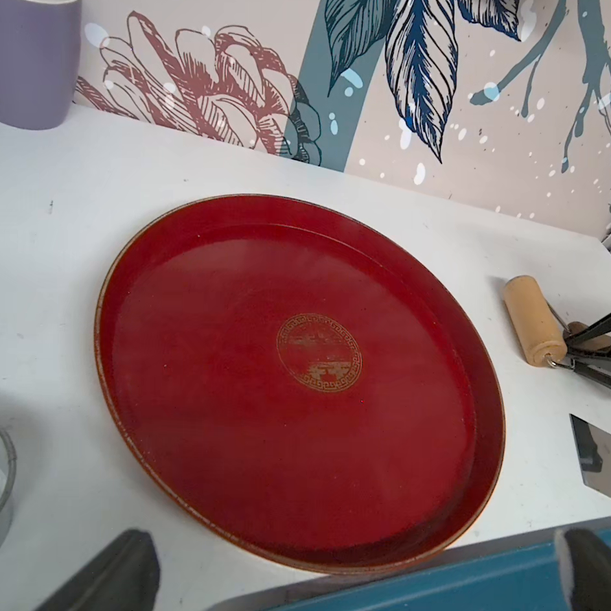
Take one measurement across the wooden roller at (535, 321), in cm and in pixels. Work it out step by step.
Real size ≈ 9.4 cm
Edge pixels: (518, 276), (550, 360)
Size in the image = √((550 - 518)² + (360 - 276)²) = 90 px
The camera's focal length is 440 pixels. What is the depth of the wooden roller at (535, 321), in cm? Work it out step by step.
Distance from the camera = focal length × real size / size in the image = 440 × 9.4 / 90 = 46.0 cm
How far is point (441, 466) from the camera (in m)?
0.315
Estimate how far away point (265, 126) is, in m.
0.497
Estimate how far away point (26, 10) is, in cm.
30.0
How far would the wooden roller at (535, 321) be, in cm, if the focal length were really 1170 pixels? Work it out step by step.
Distance from the camera = focal length × real size / size in the image = 1170 × 9.4 / 90 = 122.2 cm
